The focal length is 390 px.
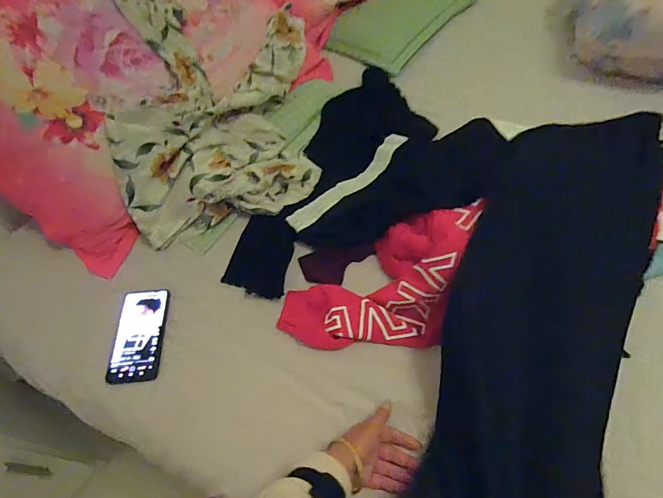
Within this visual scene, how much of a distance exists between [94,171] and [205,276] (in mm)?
266

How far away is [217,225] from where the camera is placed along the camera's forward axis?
0.74m

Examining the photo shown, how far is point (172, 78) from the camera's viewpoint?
0.70m

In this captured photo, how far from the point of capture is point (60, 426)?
86.8 cm

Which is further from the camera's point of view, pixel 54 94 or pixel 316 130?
pixel 316 130

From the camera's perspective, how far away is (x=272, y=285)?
66.8 cm

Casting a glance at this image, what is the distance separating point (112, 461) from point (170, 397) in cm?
61.2

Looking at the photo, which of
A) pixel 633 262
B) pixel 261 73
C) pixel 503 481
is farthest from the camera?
pixel 261 73

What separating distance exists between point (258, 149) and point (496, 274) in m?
0.51

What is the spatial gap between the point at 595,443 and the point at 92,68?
2.853ft

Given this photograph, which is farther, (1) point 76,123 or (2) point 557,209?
(1) point 76,123

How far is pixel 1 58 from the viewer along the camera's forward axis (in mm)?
564

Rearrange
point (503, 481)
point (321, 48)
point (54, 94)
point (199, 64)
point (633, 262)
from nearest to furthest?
point (503, 481), point (633, 262), point (54, 94), point (199, 64), point (321, 48)

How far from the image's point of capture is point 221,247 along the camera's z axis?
0.72 metres

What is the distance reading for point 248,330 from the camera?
0.64 metres

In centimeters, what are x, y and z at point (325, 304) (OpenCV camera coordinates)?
(-1.0, 9.2, 64.4)

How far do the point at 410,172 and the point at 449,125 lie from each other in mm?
228

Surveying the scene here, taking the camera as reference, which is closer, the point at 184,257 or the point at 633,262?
the point at 633,262

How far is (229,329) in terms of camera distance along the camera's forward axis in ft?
2.11

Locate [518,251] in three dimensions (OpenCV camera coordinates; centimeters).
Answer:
(25.4, 0.4, 53.5)

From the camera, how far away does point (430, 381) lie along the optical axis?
58.9cm

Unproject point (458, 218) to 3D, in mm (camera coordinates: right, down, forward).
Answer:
(196, -46, 607)

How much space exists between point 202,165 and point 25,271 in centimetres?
36.0
